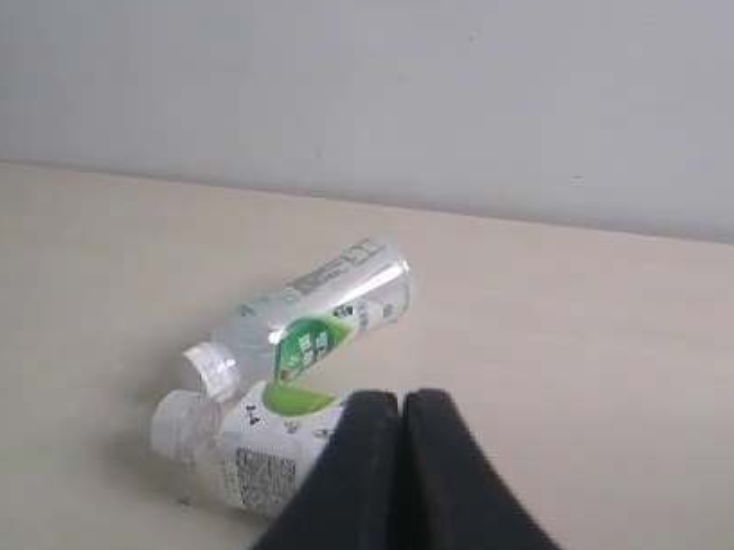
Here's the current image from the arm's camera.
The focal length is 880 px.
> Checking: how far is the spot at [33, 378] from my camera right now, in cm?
64.6 cm
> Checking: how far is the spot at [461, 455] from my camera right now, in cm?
9.8 cm
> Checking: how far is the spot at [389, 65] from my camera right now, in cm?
77.3 cm
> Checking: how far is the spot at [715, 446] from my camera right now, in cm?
54.0 cm
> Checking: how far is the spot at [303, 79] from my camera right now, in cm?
81.1 cm
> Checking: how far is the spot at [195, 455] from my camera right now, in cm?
51.5 cm
